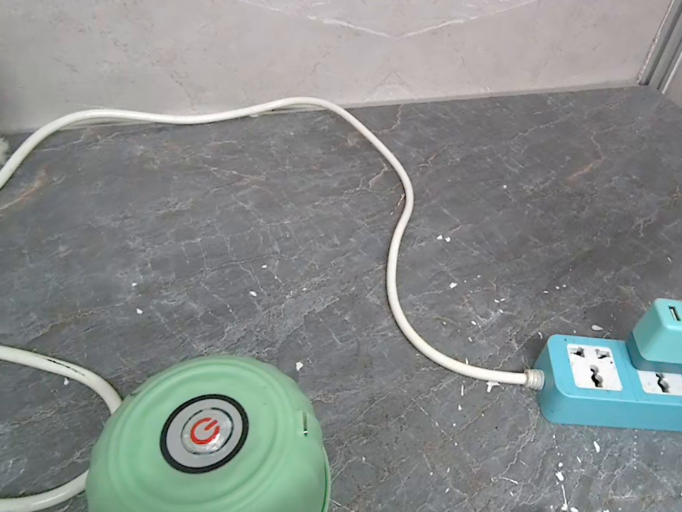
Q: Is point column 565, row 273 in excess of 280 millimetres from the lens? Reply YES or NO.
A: YES
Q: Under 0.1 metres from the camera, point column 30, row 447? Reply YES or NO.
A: NO
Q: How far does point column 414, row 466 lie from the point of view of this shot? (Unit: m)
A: approx. 0.304 metres
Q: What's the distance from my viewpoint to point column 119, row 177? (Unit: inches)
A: approx. 19.0 inches
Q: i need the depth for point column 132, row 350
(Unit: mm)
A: approx. 361 millimetres
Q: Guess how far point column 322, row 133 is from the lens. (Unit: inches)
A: approx. 21.6 inches
